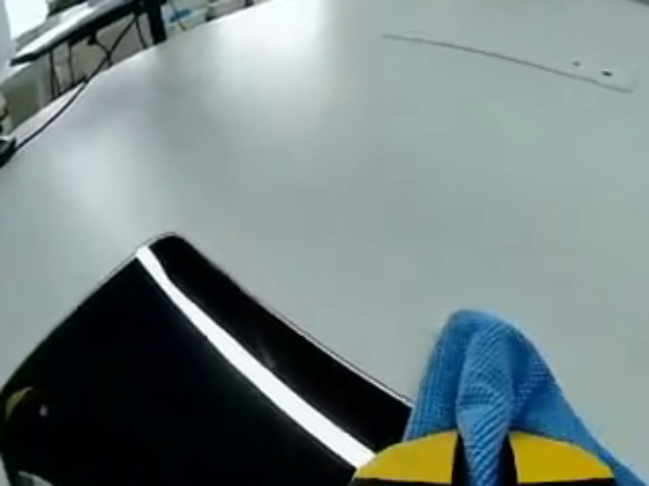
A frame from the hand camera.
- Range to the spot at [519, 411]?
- It's about 10.3 cm away.
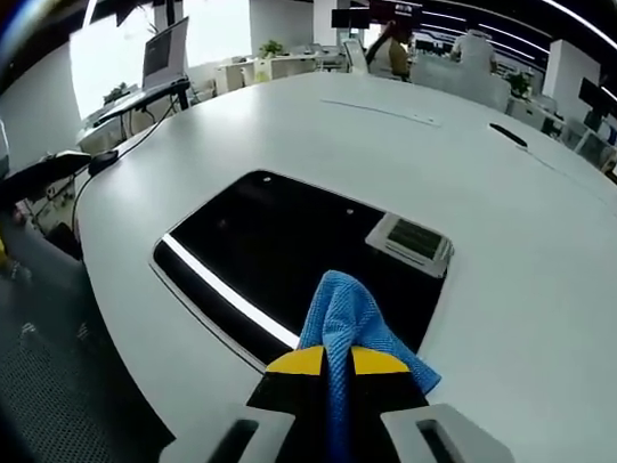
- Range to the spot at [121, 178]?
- It's about 33.3 cm away.
